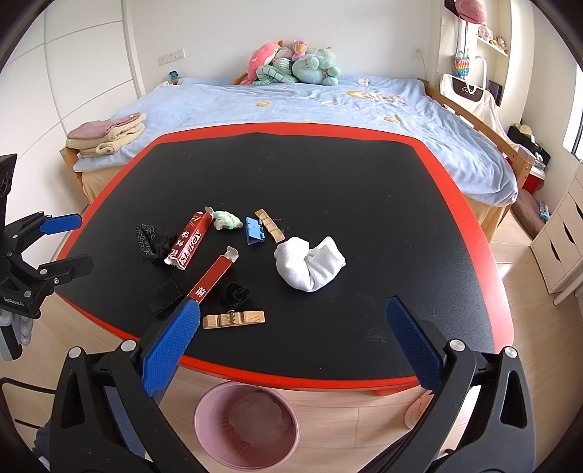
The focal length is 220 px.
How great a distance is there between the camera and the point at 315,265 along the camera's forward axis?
0.202 meters

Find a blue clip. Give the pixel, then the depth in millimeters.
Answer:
(253, 230), 258 millimeters

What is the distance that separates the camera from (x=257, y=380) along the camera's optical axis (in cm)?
15.9

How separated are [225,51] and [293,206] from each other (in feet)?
5.382

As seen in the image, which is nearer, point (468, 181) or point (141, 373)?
point (141, 373)

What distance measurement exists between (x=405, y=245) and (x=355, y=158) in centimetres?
20.2

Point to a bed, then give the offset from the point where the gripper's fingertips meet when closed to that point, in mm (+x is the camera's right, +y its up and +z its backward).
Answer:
(292,106), offset (3, 561, -668)

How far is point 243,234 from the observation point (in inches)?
10.60

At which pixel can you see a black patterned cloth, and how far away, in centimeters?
(151, 242), 21.2 centimeters

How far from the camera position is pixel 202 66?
1254mm

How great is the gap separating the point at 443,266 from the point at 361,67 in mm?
1563

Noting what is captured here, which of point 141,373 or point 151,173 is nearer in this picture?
point 141,373

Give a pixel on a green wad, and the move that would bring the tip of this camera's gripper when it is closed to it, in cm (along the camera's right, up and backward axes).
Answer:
[226, 220], offset (-7.9, 5.5, -13.3)

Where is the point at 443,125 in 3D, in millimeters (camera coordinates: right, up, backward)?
(696, 505, -755)

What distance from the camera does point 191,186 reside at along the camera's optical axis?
34.2 cm

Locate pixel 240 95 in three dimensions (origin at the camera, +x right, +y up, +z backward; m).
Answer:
(-0.264, 0.731, -0.984)

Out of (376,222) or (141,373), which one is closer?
(141,373)

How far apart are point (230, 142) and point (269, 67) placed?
3.272 ft

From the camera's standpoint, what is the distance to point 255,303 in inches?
8.21

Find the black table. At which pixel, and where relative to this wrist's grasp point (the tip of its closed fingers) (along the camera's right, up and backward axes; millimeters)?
(364, 189), offset (110, 106, -190)

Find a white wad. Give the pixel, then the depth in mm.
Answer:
(310,262), 203 mm

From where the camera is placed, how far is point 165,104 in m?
0.858

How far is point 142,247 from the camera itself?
0.204 m
